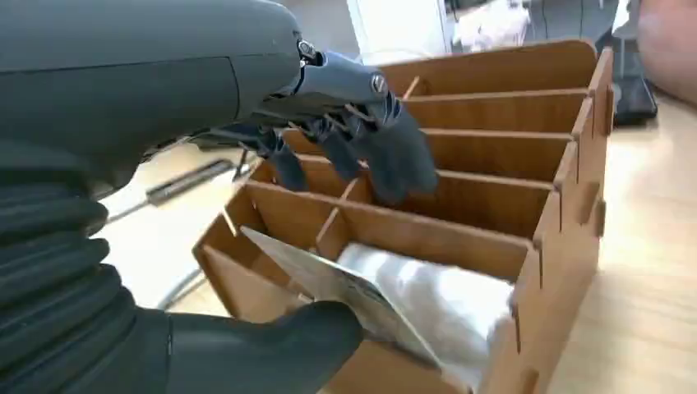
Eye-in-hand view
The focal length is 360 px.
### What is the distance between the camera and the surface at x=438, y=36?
0.549 metres

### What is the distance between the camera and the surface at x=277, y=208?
0.240 metres

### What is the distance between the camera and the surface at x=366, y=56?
0.463 metres

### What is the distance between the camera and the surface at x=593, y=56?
0.172 metres

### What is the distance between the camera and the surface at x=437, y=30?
0.547 metres

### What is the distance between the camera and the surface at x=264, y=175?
0.264 metres

